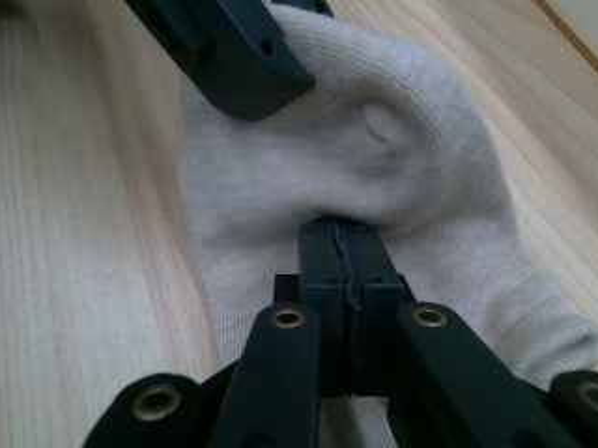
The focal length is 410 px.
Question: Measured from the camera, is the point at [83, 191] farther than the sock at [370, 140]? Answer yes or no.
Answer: Yes

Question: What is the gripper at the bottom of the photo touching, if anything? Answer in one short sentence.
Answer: It is touching a light grey sock.

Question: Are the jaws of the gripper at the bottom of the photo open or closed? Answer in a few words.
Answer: The jaws are closed.

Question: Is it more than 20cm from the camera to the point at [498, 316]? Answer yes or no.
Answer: No

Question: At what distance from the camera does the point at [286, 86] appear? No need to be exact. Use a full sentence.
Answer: The distance between the lens and the point at [286, 86] is 7cm.

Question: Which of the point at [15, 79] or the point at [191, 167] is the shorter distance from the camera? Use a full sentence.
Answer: Comparing the point at [15, 79] with the point at [191, 167], the nearer to the camera is the point at [191, 167].

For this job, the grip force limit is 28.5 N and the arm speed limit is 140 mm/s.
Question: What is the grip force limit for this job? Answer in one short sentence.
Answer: The grip force limit is 28.5 N.

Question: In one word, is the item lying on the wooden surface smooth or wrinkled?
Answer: Wrinkled

